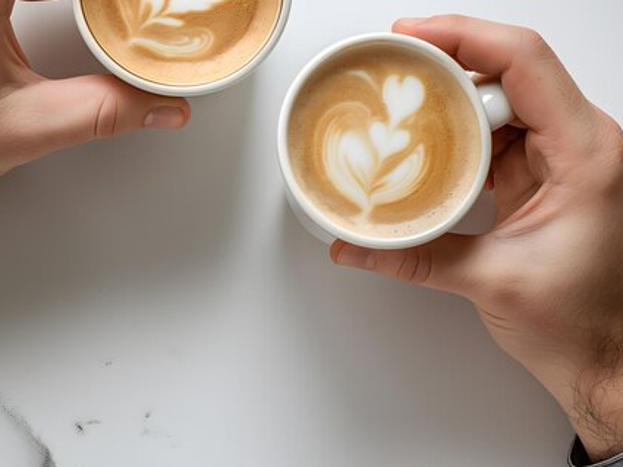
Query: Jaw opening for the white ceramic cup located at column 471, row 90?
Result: Around 88 mm across.
